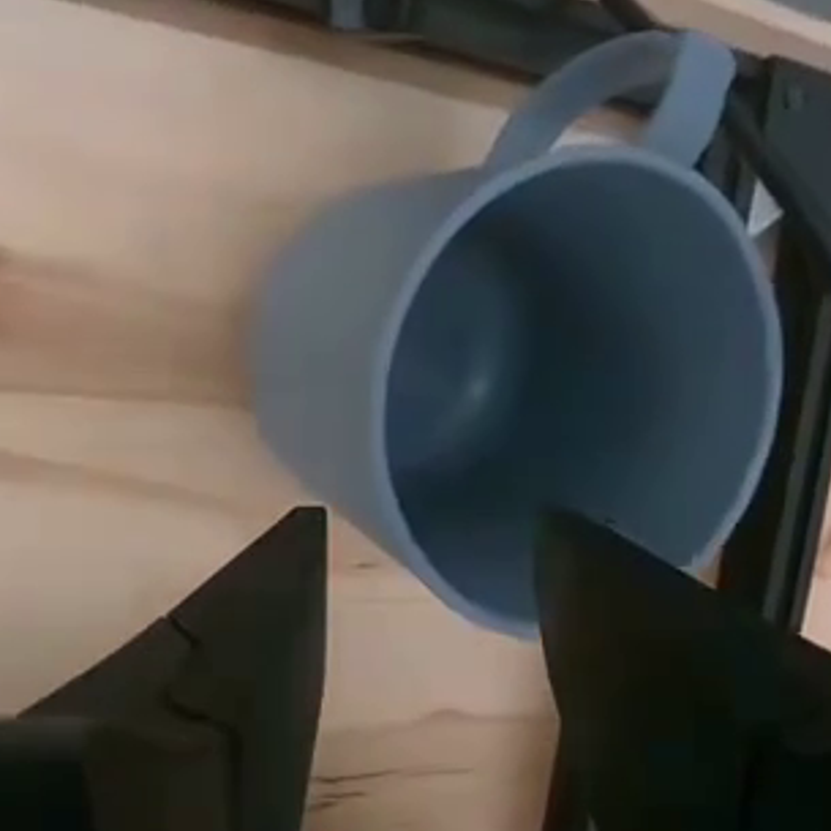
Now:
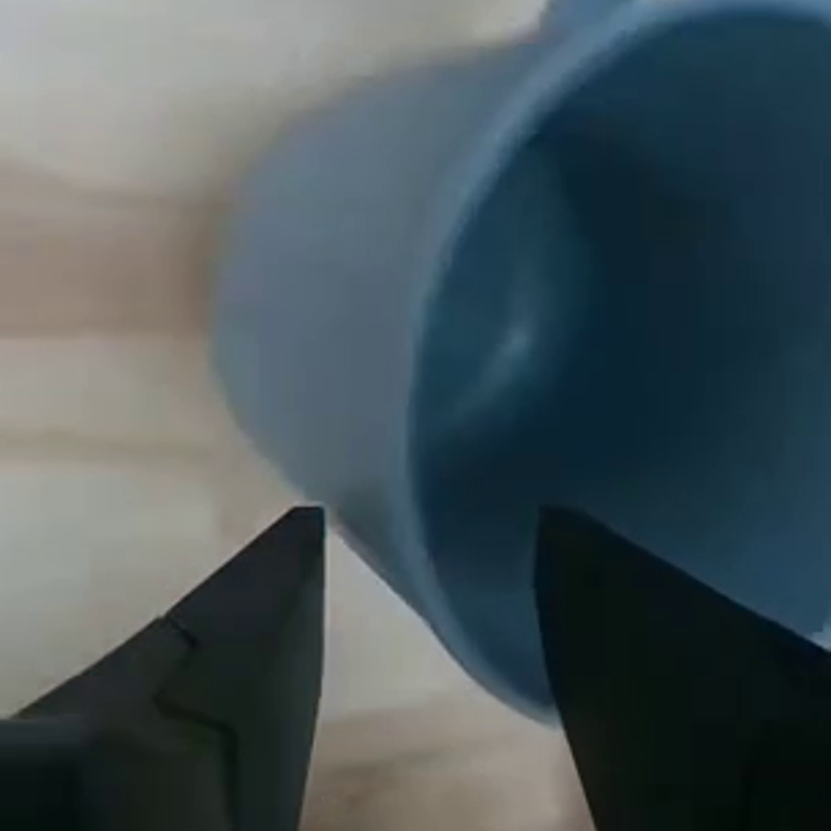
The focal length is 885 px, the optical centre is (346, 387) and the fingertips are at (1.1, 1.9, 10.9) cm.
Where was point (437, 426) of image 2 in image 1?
[417, 451]
